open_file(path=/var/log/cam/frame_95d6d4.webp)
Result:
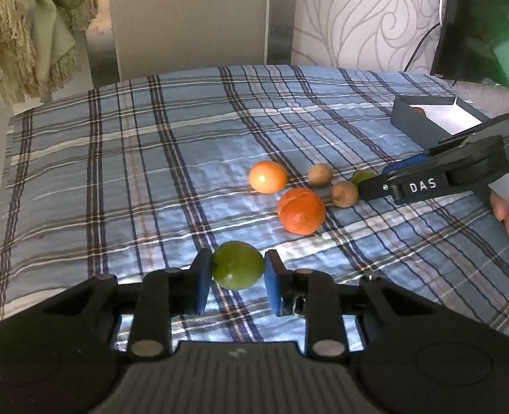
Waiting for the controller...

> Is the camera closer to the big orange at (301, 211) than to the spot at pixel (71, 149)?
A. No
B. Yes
B
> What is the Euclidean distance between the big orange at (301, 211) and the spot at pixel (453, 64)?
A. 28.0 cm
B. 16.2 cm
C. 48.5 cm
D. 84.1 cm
D
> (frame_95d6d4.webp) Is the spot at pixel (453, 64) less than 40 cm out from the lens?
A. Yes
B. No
B
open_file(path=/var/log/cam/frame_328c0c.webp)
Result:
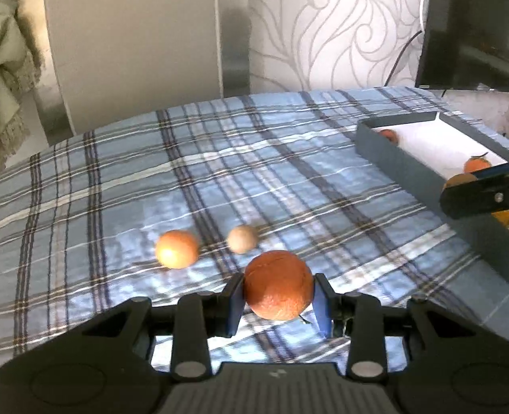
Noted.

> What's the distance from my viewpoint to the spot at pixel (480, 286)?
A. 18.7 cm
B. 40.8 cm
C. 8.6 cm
A
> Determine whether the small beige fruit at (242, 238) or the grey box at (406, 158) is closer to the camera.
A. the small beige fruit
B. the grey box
A
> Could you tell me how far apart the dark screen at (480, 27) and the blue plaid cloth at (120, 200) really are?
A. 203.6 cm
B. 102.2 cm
B
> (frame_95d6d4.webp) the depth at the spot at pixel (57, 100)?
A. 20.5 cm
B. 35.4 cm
B
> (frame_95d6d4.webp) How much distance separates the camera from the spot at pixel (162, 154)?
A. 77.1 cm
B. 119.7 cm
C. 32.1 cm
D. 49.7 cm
C
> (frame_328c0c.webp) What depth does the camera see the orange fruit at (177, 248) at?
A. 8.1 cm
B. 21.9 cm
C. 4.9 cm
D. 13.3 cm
B
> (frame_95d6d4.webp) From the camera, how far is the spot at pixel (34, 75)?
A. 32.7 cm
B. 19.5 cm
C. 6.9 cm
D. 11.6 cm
A
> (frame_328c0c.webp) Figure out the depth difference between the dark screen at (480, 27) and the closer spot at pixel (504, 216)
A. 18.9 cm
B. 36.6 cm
B
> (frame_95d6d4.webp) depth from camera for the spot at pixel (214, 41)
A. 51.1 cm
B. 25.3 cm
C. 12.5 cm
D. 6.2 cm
A
